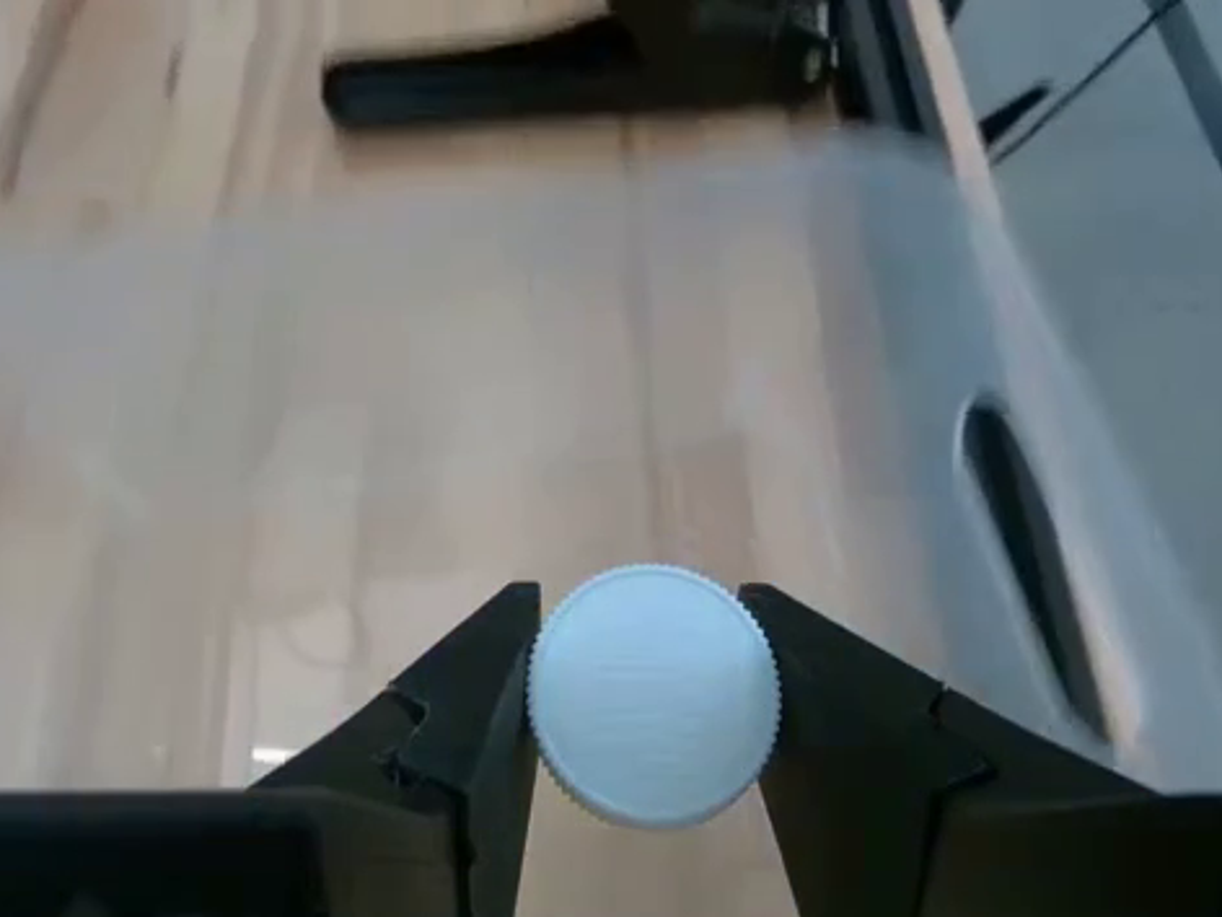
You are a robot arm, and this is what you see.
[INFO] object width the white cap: 1.0 inches
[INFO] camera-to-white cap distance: 3.3 inches
